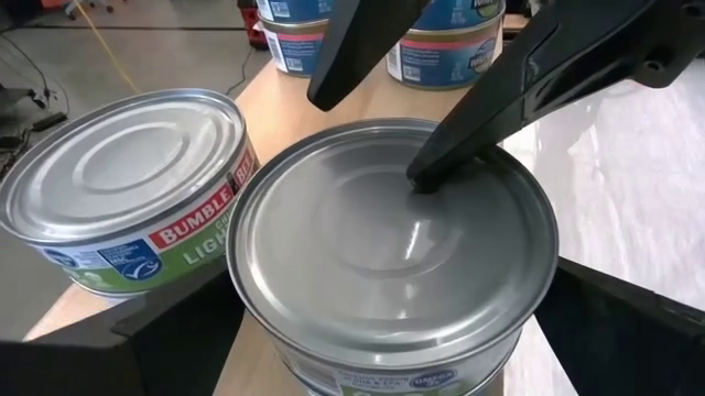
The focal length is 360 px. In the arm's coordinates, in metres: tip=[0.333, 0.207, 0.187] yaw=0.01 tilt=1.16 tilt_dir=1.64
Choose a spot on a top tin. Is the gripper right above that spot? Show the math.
Top tin: pixel (392, 238)
Where the gripper would land: (388, 263)
Offset right in the picture ~ 0.002 m
Offset up in the picture ~ -0.003 m
Picture right, in the arm's axes = (cos(yaw), sin(yaw)) = (cos(0.01), sin(0.01)) = (1.000, 0.010)
Picture up, in the arm's axes = (-sin(yaw), cos(yaw)) = (-0.010, 1.000)
Move = offset right * picture right + offset up * picture up = 0.002 * (1.000, 0.010) + (-0.003) * (-0.010, 1.000) = (0.002, -0.003) m
Target = tip + move = (0.333, 0.207) + (0.002, -0.003) = (0.335, 0.204) m
Length of the move = sqrt(0.002**2 + (-0.003)**2) = 0.004 m
Lined up (within 0.02 m)? 0.004 < 0.02, so yes
